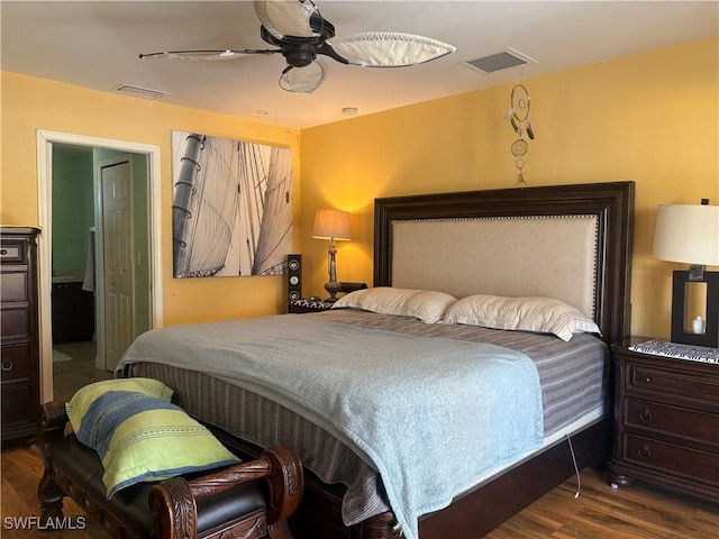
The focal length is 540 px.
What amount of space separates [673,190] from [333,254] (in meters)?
2.74

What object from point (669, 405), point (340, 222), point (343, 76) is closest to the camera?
point (669, 405)

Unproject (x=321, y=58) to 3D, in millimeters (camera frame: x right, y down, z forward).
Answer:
(-183, -1021, 2605)

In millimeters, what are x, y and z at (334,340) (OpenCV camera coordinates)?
(-132, 372, 2801)

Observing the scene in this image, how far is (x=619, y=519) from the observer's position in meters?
2.59

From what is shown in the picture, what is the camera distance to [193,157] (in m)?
4.65

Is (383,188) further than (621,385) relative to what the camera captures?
Yes

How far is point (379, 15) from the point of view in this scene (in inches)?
106

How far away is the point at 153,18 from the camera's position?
2746 millimetres

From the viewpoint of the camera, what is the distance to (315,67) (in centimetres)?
258

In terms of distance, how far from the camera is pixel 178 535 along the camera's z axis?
5.15 feet

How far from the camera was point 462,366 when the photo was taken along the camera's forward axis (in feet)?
7.36

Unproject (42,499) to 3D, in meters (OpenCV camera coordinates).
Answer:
(-1.46, 1.05, 2.47)

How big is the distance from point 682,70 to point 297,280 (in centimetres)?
350

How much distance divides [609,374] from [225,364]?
2175 mm

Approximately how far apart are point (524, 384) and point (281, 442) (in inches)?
42.7

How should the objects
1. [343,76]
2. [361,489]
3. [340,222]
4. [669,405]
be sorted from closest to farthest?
1. [361,489]
2. [669,405]
3. [343,76]
4. [340,222]

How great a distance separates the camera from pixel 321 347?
2598 millimetres

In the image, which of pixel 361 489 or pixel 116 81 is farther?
pixel 116 81

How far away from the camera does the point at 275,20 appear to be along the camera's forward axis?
2.04m

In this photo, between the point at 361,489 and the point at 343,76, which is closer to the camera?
the point at 361,489

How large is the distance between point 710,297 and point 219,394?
254 cm

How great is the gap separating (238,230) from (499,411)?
338 centimetres
